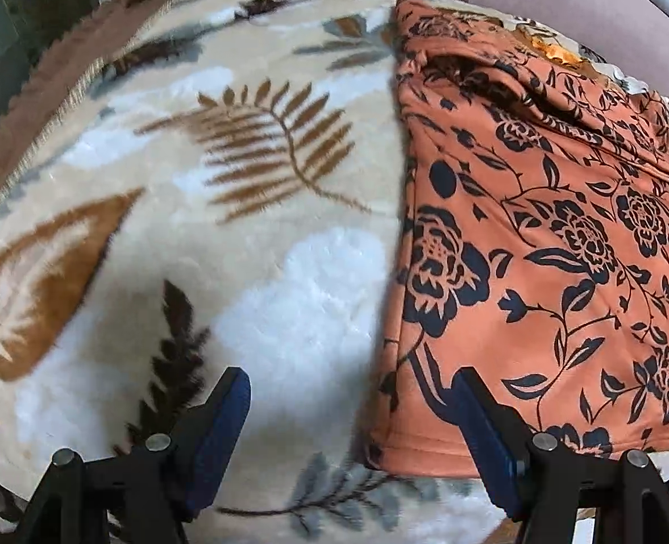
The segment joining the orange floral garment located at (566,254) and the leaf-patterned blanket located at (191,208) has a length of ten inches.
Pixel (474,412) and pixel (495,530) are five inches apart.
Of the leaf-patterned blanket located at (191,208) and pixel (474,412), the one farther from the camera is the leaf-patterned blanket located at (191,208).
